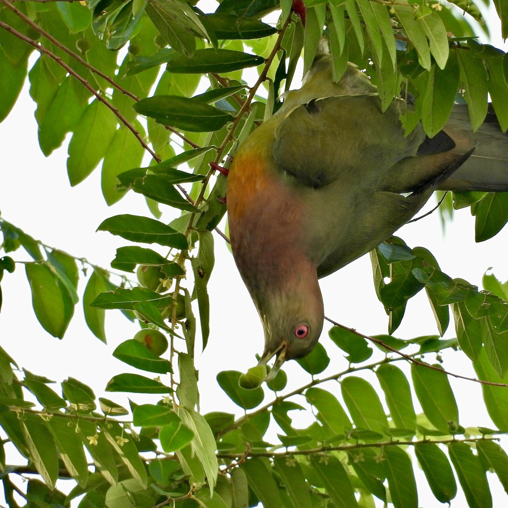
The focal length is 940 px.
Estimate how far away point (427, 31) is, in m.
0.39
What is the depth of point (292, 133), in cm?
44.2
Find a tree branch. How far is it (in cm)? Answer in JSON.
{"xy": [343, 448], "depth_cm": 49.8}
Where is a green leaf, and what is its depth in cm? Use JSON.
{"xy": [202, 279], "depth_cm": 44.6}
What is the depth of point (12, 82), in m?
0.57
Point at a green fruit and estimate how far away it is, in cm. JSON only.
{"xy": [152, 340], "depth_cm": 44.0}
